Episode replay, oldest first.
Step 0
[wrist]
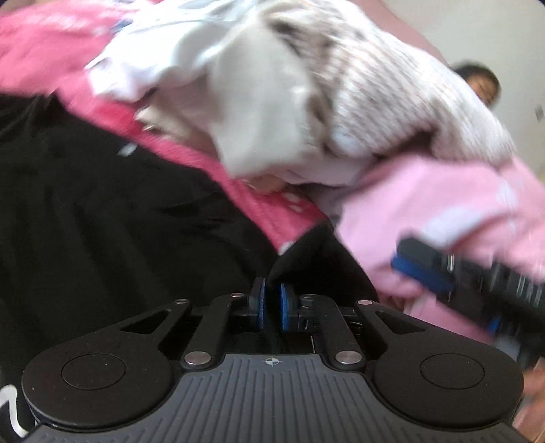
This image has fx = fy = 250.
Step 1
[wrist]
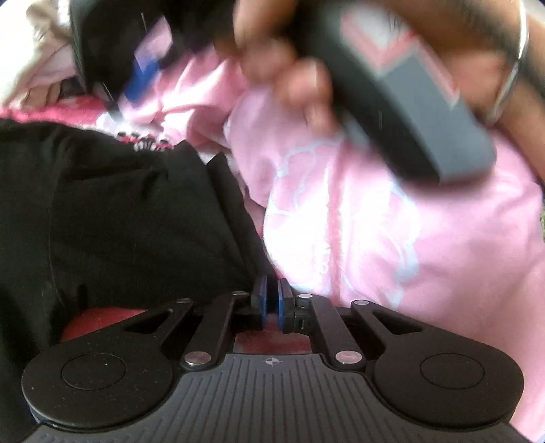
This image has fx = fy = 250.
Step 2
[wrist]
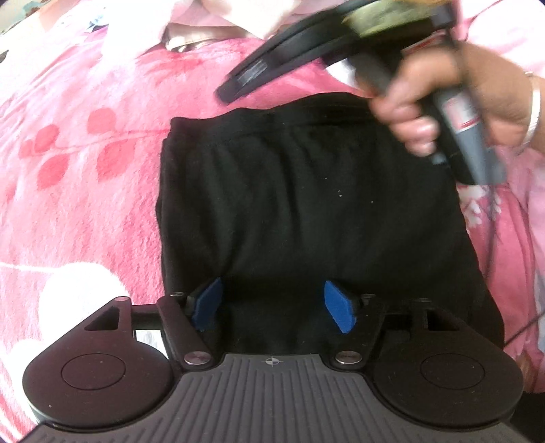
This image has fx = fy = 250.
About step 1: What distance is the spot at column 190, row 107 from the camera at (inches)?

8.1 in

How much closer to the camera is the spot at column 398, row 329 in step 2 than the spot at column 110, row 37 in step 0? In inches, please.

7.6 in

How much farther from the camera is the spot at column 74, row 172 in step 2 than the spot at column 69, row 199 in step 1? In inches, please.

2.4 in

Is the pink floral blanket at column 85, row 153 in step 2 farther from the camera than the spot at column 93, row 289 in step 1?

yes

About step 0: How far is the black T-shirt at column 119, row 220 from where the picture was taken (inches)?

6.1 in

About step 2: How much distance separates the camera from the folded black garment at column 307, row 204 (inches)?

6.6 in

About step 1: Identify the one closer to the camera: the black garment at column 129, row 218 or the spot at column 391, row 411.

the spot at column 391, row 411

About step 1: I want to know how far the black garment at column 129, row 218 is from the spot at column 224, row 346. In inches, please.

4.3 in

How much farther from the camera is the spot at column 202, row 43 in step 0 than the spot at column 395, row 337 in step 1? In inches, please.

5.0 in

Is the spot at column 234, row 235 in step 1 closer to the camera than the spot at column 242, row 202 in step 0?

yes

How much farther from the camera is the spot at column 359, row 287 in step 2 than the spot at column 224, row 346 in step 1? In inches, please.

3.5 in

